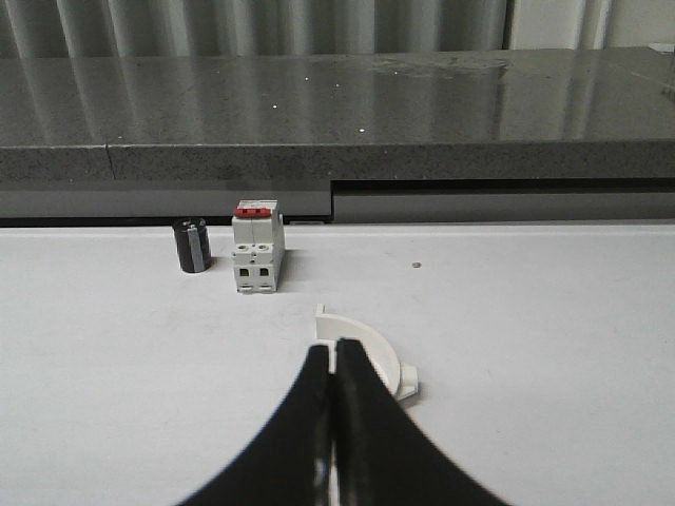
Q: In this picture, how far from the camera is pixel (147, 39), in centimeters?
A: 109.2 centimetres.
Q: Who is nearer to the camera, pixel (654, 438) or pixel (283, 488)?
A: Pixel (283, 488).
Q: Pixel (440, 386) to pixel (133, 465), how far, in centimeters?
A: 20.1 centimetres.
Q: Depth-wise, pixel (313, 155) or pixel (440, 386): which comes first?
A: Pixel (440, 386).
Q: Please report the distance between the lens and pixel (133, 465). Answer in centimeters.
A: 31.0 centimetres.
